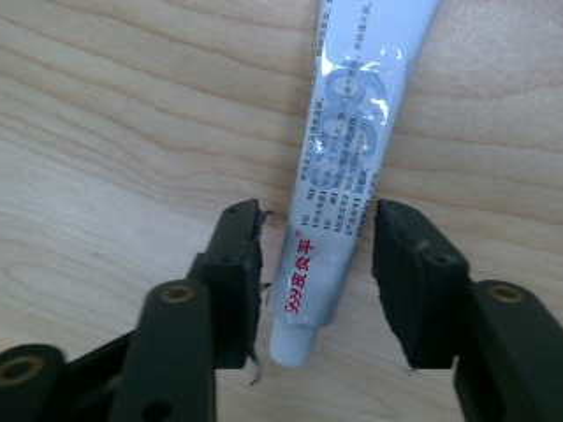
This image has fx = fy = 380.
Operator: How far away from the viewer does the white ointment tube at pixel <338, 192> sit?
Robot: It's 3.9 inches away.
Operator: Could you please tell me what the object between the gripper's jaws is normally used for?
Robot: It is normally used to hold a cream or ointment that is squeezed out when needed.
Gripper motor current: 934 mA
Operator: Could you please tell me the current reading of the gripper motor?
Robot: The gripper motor current is 934 mA.
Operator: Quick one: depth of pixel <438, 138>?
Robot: Estimated at 4.2 inches.
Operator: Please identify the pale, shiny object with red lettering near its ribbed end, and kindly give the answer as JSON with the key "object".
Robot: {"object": "squeezable tube"}
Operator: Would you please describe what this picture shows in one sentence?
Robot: A pale squeezable tube with red and dark printed characters lies on a light wood-grain surface between the two black jaws of a gripper.
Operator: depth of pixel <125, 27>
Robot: Its depth is about 4.1 inches.
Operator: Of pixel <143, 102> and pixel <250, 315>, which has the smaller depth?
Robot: Closer: pixel <250, 315>
